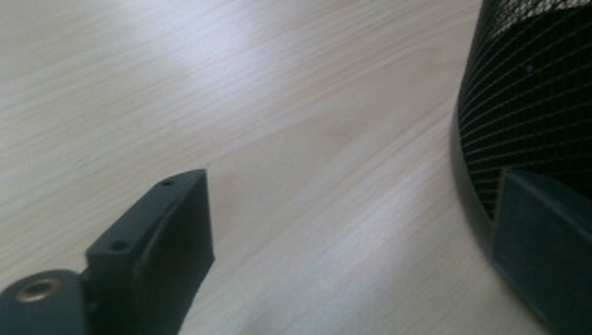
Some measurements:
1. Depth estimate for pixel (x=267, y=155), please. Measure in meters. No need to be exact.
0.18 meters.
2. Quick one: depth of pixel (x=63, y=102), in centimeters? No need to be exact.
20 centimeters.
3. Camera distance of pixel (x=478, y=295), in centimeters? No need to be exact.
13 centimeters.
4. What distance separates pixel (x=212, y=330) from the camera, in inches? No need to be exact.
5 inches.
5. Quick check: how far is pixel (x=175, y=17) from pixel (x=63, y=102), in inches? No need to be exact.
3 inches.
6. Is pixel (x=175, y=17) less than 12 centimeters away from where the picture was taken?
No.
